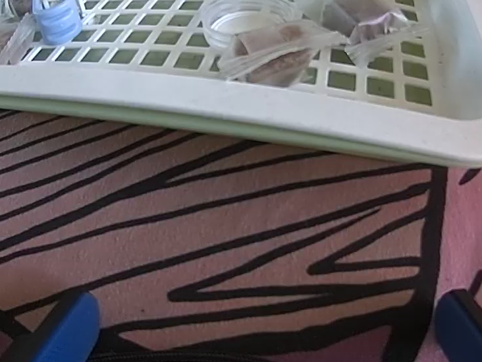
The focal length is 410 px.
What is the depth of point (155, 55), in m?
0.161
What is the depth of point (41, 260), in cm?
11.9
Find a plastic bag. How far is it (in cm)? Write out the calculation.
Position in the image: (277, 55)
Edge pixels: (220, 66), (322, 49)
Size in pixels = sqrt((322 - 220)^2 + (66 - 49)^2) = 103 px
Real size ≈ 3.1 cm
Distance = focal length * real size / size in pixels = 410 * 3.1 / 103 = 12.3 cm
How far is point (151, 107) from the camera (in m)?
0.108
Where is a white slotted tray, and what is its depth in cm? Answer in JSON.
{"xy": [445, 97], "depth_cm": 14.7}
